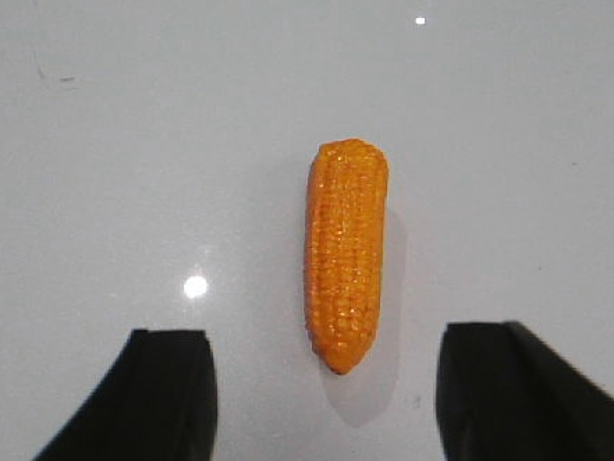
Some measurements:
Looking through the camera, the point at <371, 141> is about 44 centimetres away.
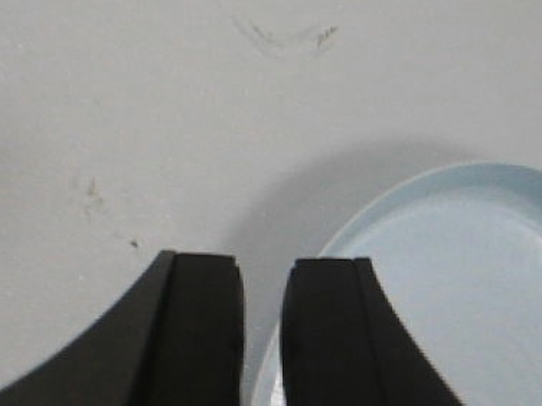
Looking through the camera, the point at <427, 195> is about 25 centimetres away.
